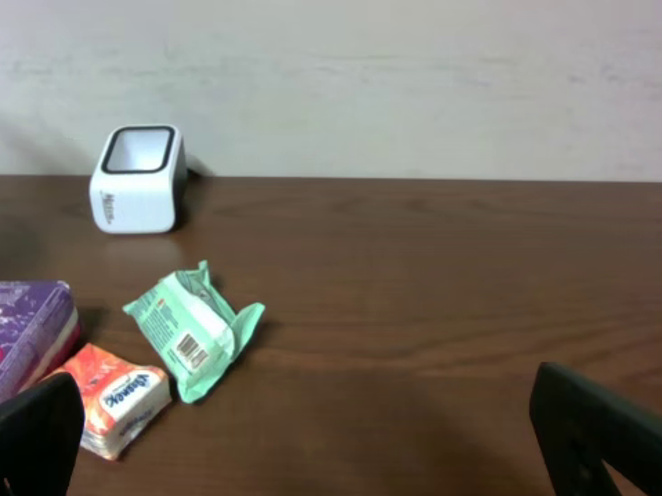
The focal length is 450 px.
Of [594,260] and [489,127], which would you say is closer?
[594,260]

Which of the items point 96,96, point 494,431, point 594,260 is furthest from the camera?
point 96,96

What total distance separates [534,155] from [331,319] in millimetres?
398

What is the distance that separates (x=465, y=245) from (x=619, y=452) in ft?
1.36

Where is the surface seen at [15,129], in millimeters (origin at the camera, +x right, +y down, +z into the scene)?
(-431, -163, 576)

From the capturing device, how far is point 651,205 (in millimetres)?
562

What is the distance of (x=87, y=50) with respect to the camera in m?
0.53

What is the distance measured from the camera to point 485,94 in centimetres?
56.4

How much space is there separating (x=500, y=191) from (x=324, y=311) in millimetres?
329

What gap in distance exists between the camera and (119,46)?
52.7 centimetres

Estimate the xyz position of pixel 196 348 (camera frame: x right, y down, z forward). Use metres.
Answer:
(-0.090, 0.067, 0.294)

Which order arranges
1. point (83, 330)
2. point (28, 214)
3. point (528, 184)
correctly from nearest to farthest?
point (83, 330) < point (28, 214) < point (528, 184)

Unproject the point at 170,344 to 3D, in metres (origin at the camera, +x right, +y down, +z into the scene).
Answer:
(-0.111, 0.067, 0.301)

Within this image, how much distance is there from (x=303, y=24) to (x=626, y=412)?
53.7 cm

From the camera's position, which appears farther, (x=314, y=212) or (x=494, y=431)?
(x=314, y=212)

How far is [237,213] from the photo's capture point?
521 millimetres

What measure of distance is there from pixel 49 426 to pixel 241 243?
390mm

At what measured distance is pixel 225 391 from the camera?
30.1 centimetres

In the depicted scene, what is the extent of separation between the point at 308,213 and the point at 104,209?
8.81 inches

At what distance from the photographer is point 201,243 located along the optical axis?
46.2cm

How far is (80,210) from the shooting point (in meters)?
0.52

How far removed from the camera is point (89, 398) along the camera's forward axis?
248mm

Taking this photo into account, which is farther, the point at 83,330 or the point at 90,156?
the point at 90,156
